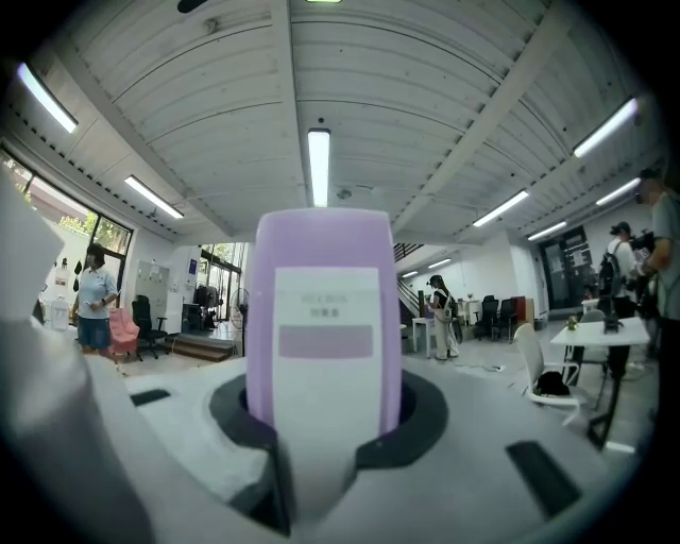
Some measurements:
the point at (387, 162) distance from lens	1798 millimeters
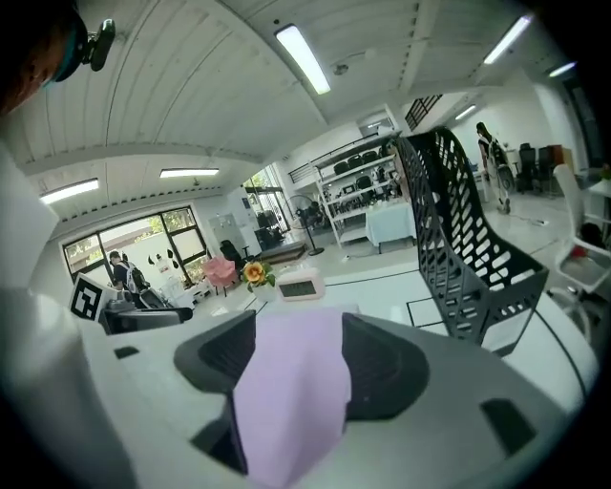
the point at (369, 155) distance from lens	2255 millimeters
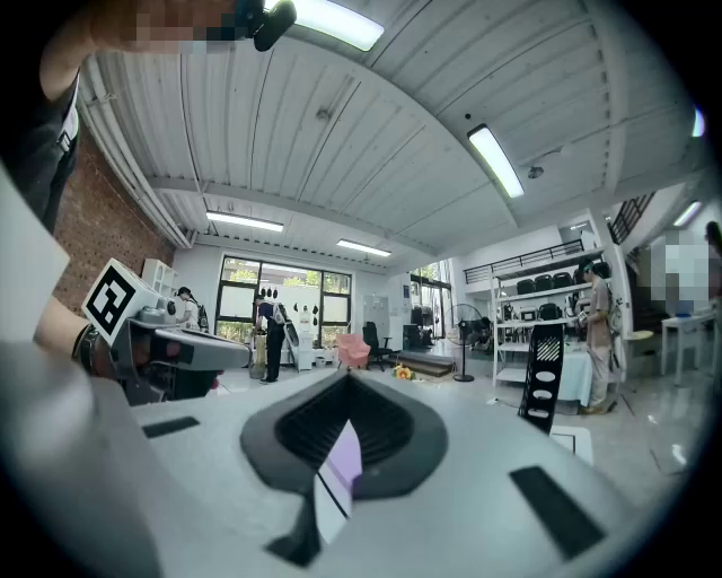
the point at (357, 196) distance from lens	2307 millimeters
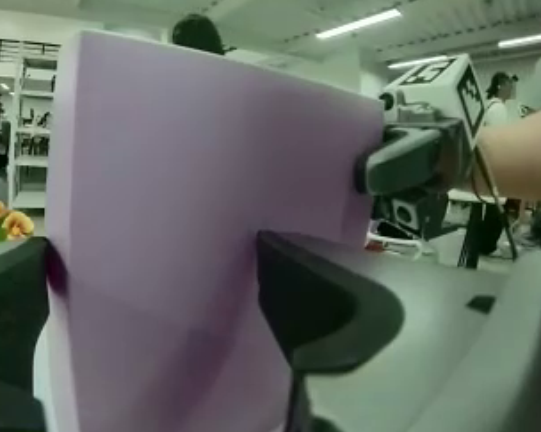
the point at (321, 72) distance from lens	5081 millimeters
